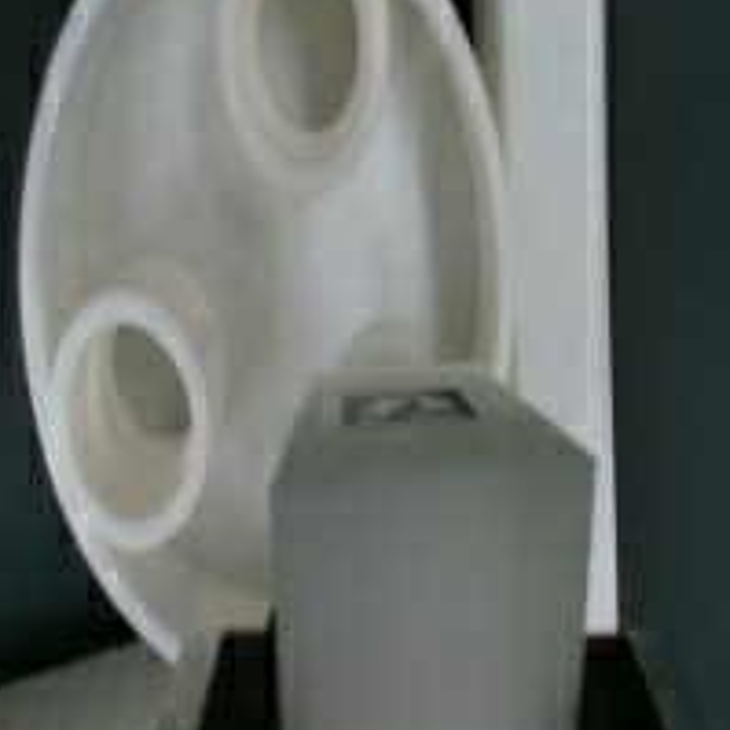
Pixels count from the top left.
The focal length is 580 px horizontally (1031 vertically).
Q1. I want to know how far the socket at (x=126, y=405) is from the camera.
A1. about 5.8 in

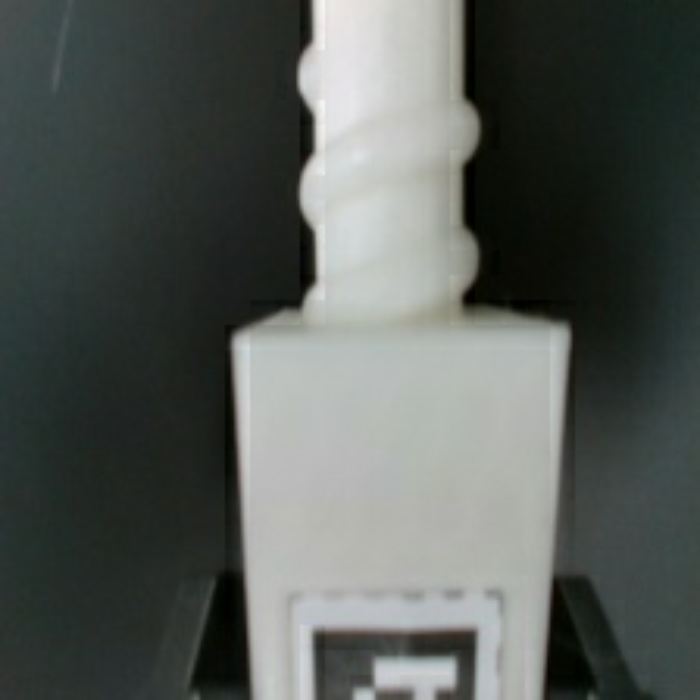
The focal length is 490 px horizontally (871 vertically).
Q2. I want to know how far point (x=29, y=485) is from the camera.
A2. about 3.6 in

